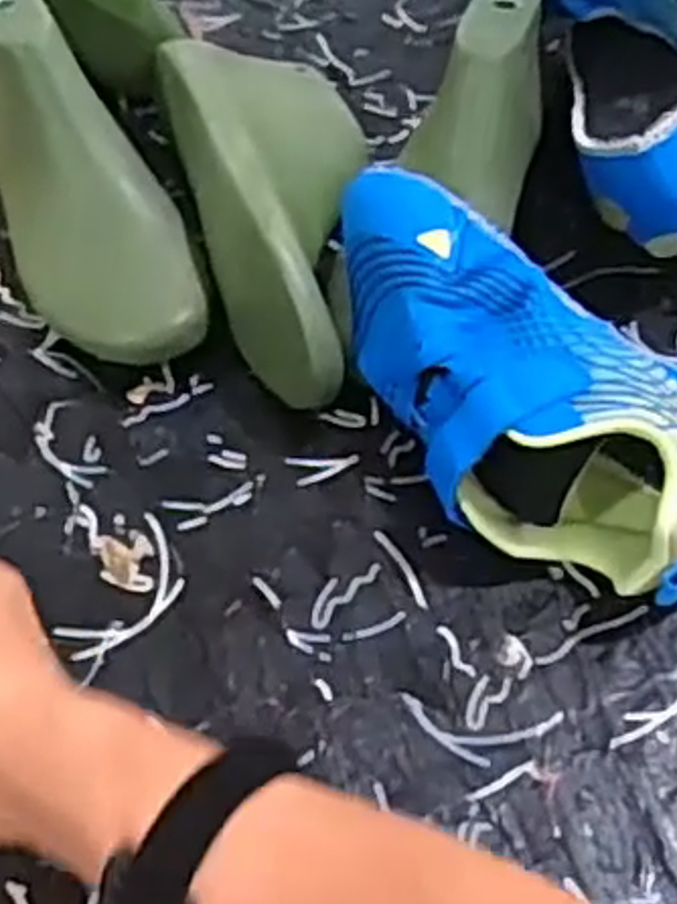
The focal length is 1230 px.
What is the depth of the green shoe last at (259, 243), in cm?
59.1
